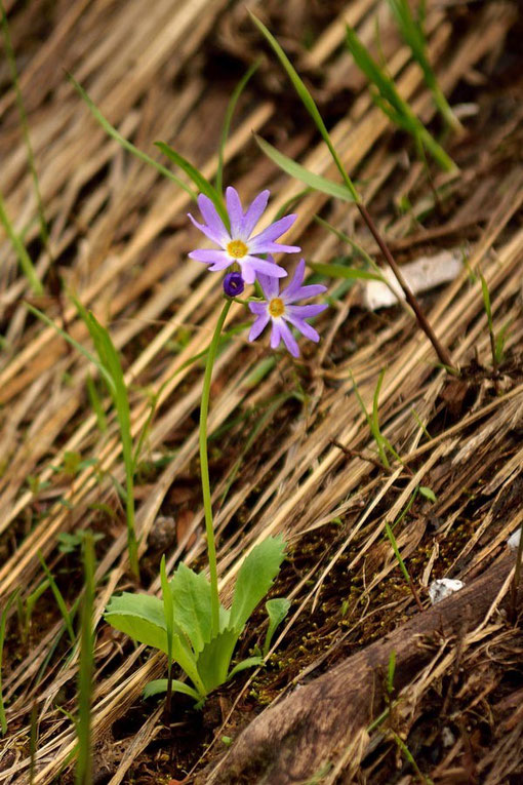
The white stone @ column 413, row 278 has a width of 1.2 centimeters.
Going by longest dimension, the larger of the white stone @ column 413, row 278 and the slender grass stalk @ column 348, row 181 is the slender grass stalk.
The flower cluster @ column 256, row 267 and the slender grass stalk @ column 348, row 181 differ in depth, and the closer of them is the flower cluster.
From where the picture was taken, the plant stem @ column 206, row 469 is about 31.9 centimeters away.
In the real world, the longest dimension of the flower cluster @ column 256, row 267 is about 5.3 centimeters.
Measured across, the green leafy plant @ column 195, row 621 comes to 4.7 centimeters.
